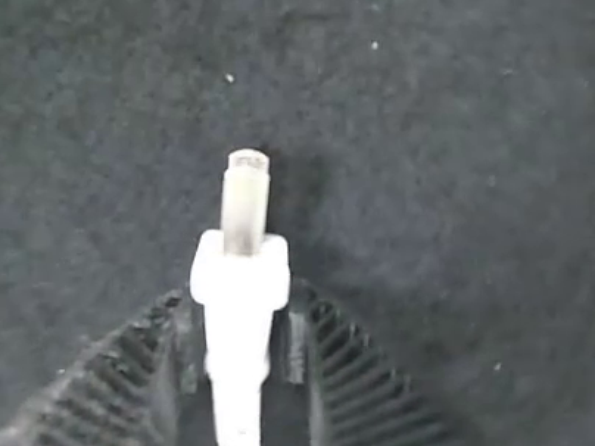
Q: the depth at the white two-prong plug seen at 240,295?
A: 4.1 in
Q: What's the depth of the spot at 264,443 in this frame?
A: 4.8 in
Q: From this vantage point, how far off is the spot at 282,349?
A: 4.5 in
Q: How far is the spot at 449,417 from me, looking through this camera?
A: 3.6 in
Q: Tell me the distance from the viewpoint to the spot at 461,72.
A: 4.3 in
